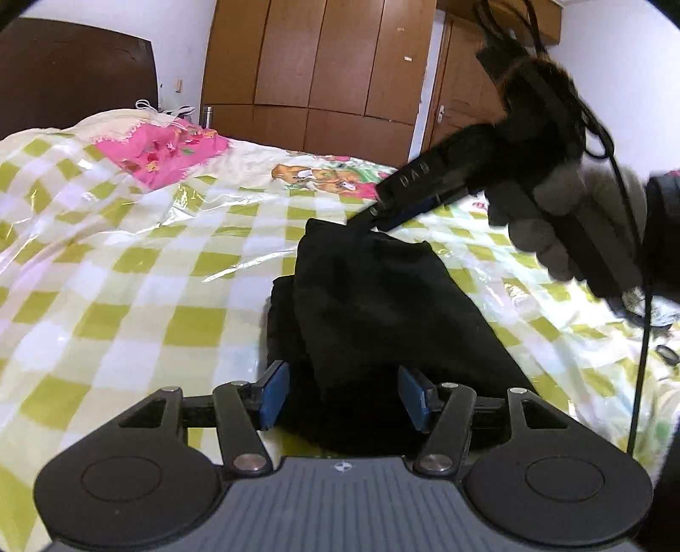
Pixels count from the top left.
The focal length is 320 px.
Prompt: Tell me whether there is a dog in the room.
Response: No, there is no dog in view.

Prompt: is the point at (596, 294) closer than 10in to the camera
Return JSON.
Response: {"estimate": true}

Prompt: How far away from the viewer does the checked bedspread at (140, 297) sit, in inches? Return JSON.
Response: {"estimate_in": 11.5}

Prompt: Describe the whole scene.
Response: A gripper with blue-tipped fingers is facing a folded black cloth on a bed covered with a shiny green-and-white checked sheet. A gloved hand holds another black device on the right, with a cable hanging from it. Behind the bed are a dark headboard, brown wooden cabinets and white walls, with a pink floral cloth lying towards the far end of the bed.

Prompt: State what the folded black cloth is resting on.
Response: The folded black cloth is on the green-and-white checked sheet covering the bed.

